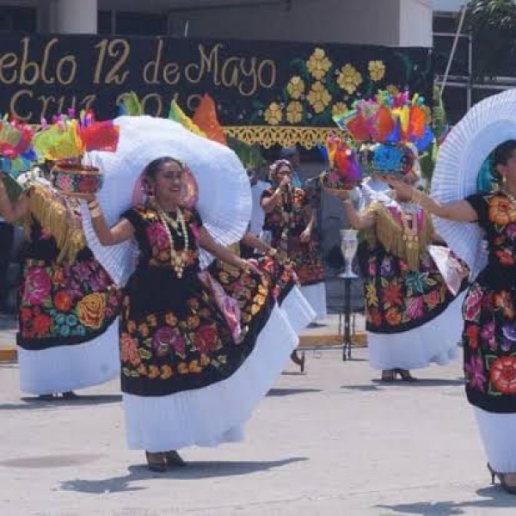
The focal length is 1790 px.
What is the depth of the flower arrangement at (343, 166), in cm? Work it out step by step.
Edge pixels: (340, 137), (340, 188)
Physical span ≈ 33.8 cm
Apparent span = 188 − 137 = 51 px
Depth = focal length × physical span ÷ apparent span = 1790 × 33.8 ÷ 51 = 1186.3 cm
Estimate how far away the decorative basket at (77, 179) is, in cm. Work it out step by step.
Edge pixels: (52, 177), (102, 181)
Physical span ≈ 26.1 cm
Apparent span = √((102 − 52)² + (181 − 177)²) = 50 px
Depth = focal length × physical span ÷ apparent span = 1790 × 26.1 ÷ 50 = 934.4 cm
